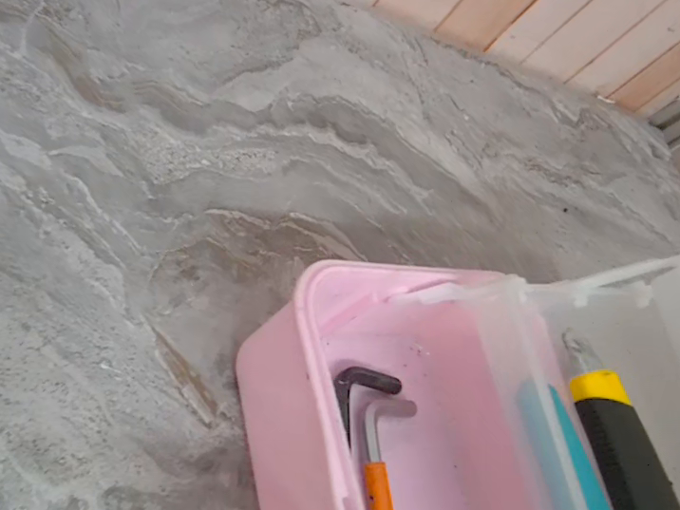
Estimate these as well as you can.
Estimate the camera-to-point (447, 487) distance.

36.1 centimetres

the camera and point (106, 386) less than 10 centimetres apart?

no

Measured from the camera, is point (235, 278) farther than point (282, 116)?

no

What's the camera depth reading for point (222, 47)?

40.1 centimetres

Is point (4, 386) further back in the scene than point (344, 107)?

no

